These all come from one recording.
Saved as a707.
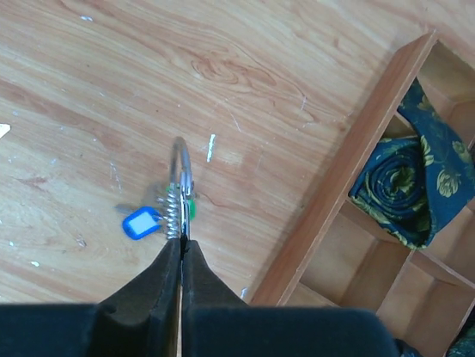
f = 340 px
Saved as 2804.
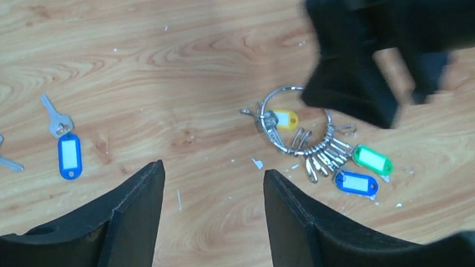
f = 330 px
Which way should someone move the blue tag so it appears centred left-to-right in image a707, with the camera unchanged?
right
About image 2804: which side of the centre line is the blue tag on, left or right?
left
